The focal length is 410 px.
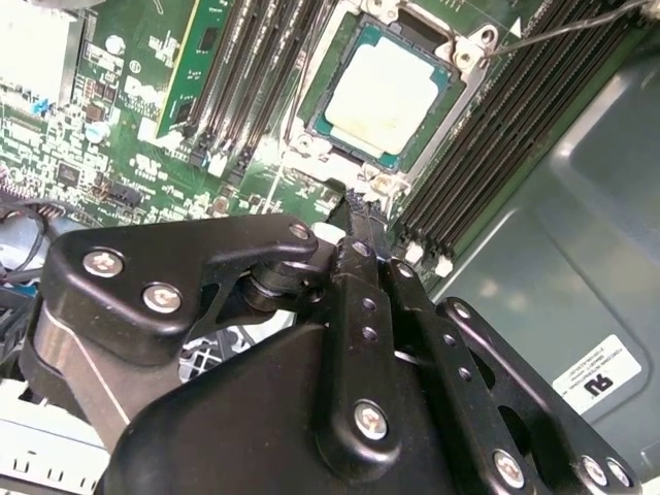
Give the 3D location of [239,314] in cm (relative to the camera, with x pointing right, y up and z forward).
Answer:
(-2.3, -1.7, 10.5)

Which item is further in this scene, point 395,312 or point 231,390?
point 395,312

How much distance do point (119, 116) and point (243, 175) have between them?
68 millimetres

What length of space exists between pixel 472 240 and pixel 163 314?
20.4 cm

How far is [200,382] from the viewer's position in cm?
6.4

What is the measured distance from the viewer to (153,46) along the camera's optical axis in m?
0.187

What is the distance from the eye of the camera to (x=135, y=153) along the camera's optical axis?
0.215 meters

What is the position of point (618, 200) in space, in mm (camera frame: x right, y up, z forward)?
(117, 18, 164)

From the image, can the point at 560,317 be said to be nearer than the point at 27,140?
Yes

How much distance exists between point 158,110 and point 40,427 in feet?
0.585

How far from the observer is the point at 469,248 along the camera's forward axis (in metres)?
0.239

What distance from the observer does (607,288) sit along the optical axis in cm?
15.1

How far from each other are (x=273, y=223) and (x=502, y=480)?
77 mm

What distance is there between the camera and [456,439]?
2.77 inches

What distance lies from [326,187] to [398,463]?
0.173 metres

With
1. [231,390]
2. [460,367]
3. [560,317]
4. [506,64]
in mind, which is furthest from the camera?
[506,64]

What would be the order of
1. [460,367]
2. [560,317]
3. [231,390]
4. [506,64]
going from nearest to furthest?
[231,390], [460,367], [560,317], [506,64]

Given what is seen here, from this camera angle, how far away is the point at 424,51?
0.182 m

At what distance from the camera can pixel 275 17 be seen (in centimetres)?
17.7

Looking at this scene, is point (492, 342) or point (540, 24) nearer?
point (492, 342)

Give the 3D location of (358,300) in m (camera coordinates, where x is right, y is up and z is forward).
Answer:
(0.007, -0.012, 0.092)

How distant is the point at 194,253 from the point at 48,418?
198mm

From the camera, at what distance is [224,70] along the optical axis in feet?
0.619
